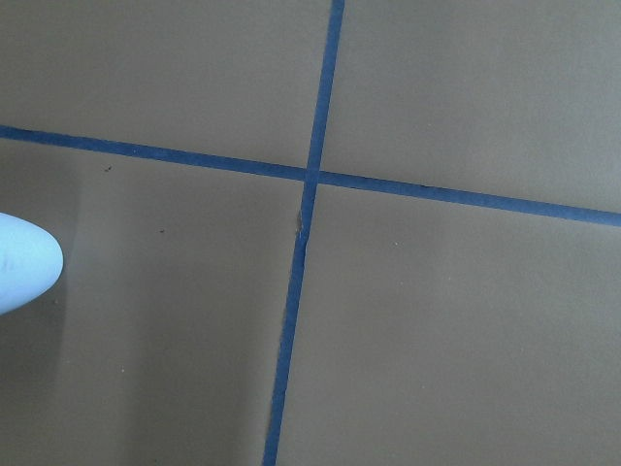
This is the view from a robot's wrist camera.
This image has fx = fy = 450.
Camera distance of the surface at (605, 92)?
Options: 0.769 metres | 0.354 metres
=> 0.354 metres
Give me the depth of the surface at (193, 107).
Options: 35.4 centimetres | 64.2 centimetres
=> 35.4 centimetres
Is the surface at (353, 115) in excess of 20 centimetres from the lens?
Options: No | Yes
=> Yes
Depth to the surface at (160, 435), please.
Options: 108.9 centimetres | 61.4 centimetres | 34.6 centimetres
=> 34.6 centimetres
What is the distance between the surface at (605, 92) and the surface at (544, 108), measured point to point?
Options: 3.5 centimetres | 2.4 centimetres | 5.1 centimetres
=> 5.1 centimetres
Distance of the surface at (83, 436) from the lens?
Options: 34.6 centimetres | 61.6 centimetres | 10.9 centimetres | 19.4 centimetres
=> 34.6 centimetres
